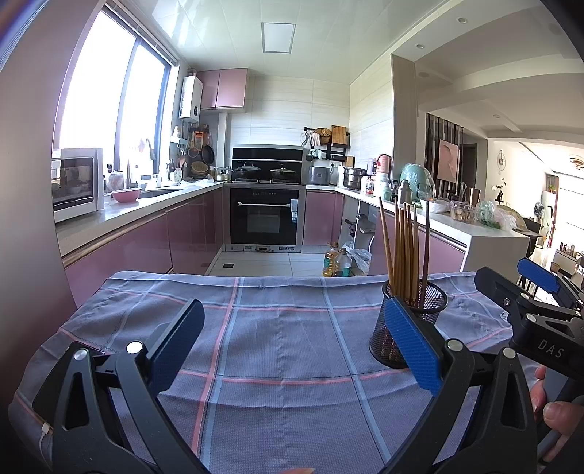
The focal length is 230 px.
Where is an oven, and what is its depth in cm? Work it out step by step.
Location: (264, 216)
Opposite edges: (224, 216), (303, 218)
Apparent span = √((303 − 224)² + (218 − 216)²) = 79 px
Real span ≈ 87.8 cm
Depth = focal length × real span / apparent span = 230 × 87.8 / 79 = 255.6 cm
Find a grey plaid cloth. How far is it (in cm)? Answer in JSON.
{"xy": [278, 385], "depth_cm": 21.0}
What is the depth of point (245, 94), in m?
2.288
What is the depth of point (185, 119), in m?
2.094
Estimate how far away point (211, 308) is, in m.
0.340
